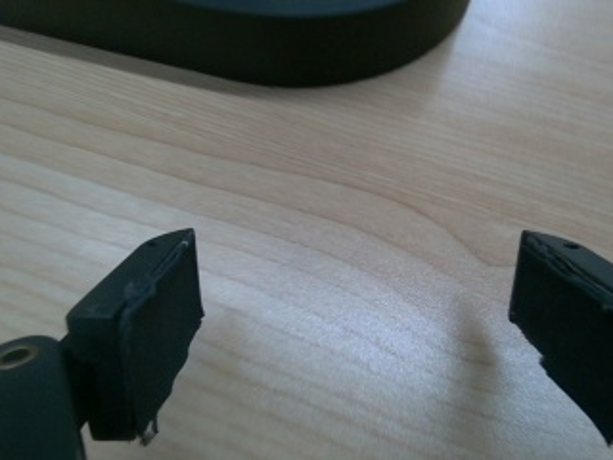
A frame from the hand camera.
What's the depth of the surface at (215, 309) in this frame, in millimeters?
119 millimeters or so.

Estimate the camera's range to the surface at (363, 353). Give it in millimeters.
112 millimeters, roughly.

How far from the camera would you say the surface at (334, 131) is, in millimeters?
Depth: 147 millimeters.

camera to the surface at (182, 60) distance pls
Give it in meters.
0.159 meters.

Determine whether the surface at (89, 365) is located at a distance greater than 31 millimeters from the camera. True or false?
True

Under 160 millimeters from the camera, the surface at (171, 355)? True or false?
True

